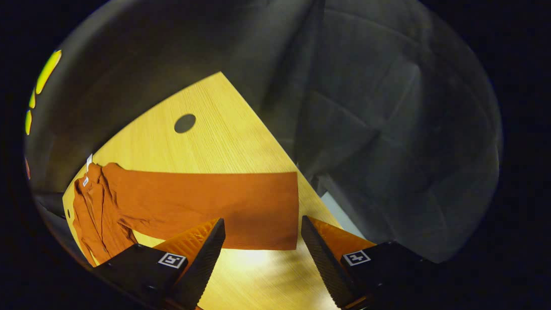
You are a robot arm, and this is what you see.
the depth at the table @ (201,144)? ~27.7 cm
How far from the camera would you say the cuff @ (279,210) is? ~21.8 cm
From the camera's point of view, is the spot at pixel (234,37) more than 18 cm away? yes
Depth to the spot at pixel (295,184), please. ~23.2 cm
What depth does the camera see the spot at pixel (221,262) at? ~18.3 cm
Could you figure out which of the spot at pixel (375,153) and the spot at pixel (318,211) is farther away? the spot at pixel (375,153)
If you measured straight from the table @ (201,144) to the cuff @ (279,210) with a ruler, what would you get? ~18.9 cm
